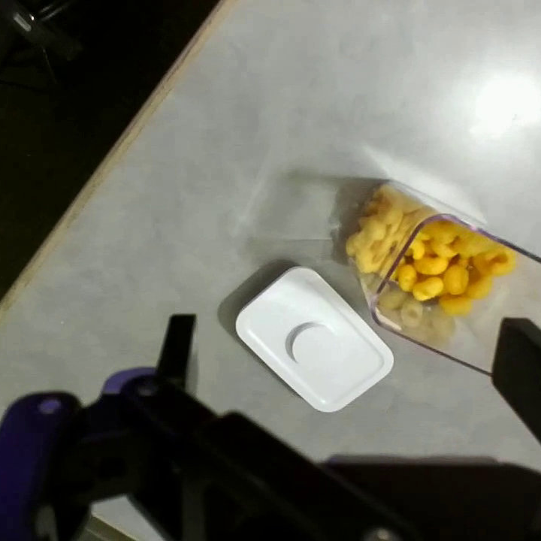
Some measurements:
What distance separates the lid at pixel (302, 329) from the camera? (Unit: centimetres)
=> 56.1 centimetres
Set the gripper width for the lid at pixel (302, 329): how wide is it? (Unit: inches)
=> 4.1 inches
